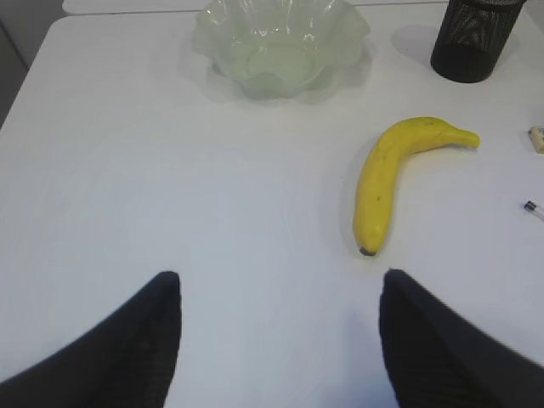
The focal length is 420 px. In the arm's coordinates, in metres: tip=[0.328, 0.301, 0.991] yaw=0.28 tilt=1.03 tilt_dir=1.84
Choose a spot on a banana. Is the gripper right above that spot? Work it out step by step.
Banana: pixel (392, 182)
Where the gripper would land: below the picture
Gap right in the picture ≈ 0.115 m
Gap up in the picture ≈ 0.203 m
Picture right, in the arm's axes = (cos(yaw), sin(yaw)) = (cos(0.28), sin(0.28)) = (0.961, 0.276)
Picture up, in the arm's axes = (-sin(yaw), cos(yaw)) = (-0.276, 0.961)
Move = gap right × picture right + gap up × picture up = 0.115 × (0.961, 0.276) + 0.203 × (-0.276, 0.961) = (0.054, 0.227) m
New position = tip + move = (0.328, 0.301) + (0.054, 0.227) = (0.382, 0.528) m
Length of the move = √(0.054² + 0.227²) = 0.233 m
Lined up (within 0.02 m)? 0.233 ≥ 0.02, so no
